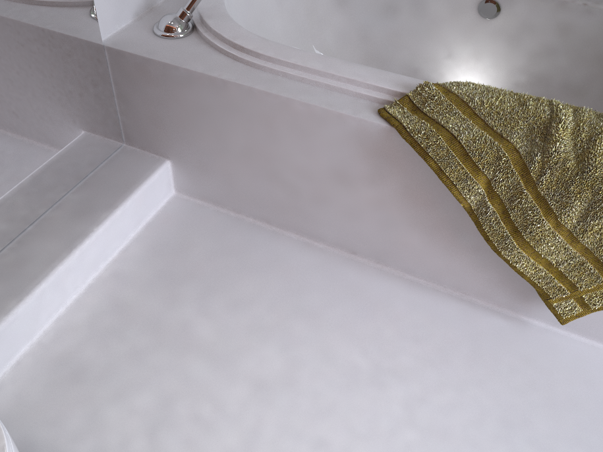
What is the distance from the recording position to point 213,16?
161 cm

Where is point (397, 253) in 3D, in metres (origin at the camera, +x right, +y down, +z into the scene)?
(0.26, 0.07, 1.58)

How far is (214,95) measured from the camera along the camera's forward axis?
1492 millimetres

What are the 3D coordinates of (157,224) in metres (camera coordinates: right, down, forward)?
(-0.42, 0.00, 1.71)

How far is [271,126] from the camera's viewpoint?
58.2 inches

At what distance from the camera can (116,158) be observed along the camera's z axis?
172 cm

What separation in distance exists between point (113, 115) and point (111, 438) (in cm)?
89

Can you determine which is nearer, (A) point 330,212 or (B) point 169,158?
(A) point 330,212

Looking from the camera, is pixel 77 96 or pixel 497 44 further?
pixel 497 44

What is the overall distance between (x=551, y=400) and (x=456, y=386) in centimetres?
22

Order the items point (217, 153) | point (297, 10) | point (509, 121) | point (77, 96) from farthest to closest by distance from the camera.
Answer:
point (297, 10), point (217, 153), point (77, 96), point (509, 121)

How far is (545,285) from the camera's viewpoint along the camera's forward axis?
1.37 meters

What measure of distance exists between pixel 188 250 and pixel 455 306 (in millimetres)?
745

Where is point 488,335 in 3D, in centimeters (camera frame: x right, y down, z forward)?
(47, 27, 148)

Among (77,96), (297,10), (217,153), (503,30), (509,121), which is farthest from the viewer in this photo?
(297,10)

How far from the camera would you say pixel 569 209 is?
1227 millimetres

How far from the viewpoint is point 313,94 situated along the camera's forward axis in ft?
4.63

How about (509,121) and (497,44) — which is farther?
(497,44)

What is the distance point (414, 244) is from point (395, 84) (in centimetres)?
41

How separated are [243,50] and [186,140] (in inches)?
12.0

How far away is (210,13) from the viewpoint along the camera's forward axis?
1.62m

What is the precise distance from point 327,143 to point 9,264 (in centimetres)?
83

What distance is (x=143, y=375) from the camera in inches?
53.2
